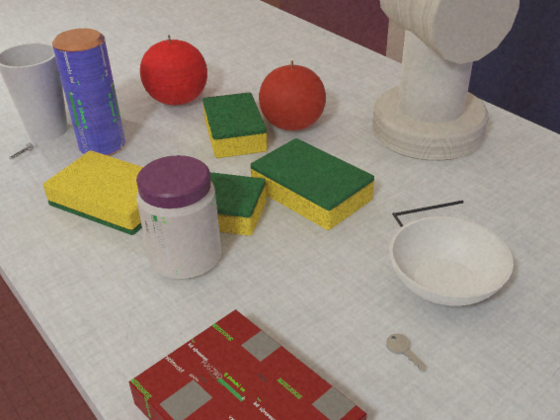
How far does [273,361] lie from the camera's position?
463 mm

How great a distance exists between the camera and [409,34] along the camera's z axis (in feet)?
2.230

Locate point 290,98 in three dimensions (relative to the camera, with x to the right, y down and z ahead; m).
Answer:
(0.012, -0.126, 0.724)

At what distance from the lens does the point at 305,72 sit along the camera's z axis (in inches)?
29.04

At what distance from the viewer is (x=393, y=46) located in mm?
2585

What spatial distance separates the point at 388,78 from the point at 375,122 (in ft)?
0.531

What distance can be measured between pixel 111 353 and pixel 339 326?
0.184m

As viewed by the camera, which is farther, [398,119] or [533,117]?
[533,117]

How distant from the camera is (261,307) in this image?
1.782 feet

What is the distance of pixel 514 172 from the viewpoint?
0.695 m

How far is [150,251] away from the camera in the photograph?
0.562m

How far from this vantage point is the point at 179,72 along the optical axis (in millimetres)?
779

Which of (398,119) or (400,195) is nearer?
(400,195)

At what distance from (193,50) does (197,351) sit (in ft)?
1.456

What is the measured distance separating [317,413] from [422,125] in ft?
1.276

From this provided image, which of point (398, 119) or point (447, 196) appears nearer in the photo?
point (447, 196)

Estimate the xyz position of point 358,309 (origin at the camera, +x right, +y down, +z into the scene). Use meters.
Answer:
(0.066, 0.084, 0.539)
